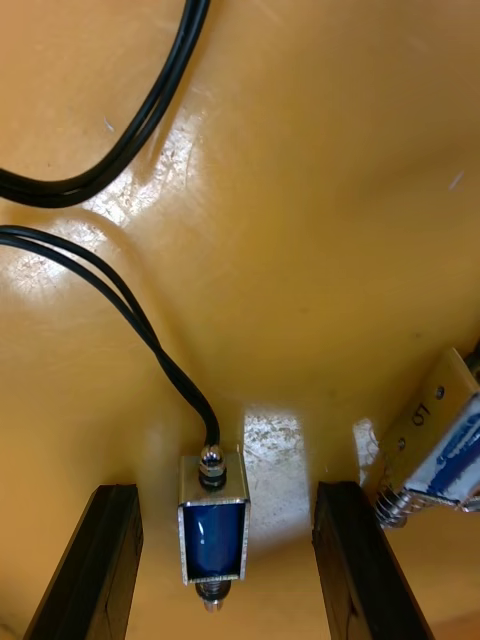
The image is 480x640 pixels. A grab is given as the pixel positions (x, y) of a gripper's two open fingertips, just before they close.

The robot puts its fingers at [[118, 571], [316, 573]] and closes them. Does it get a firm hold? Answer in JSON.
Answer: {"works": true}

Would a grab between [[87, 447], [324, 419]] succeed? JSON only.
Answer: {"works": false, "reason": "slips"}

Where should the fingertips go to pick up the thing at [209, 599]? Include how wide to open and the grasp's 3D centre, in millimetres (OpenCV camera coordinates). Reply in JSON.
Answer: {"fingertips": [[145, 524], [295, 526]], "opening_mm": 39, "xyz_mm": [-3, 55, 100]}

